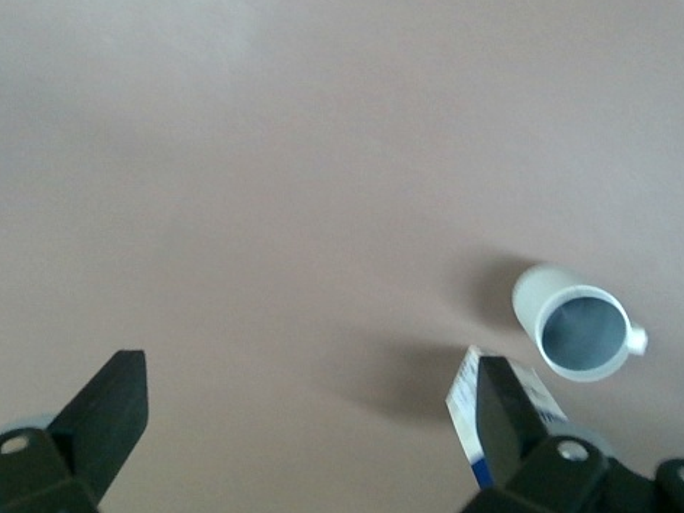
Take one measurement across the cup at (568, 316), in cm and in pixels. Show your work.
Physical size ~ 12.3 cm
Edges: (528, 271), (617, 370)
Apparent size = sqrt((617 - 528)**2 + (370 - 271)**2) = 133 px
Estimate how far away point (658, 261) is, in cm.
58.8
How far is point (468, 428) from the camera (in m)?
0.529
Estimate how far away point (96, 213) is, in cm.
60.2
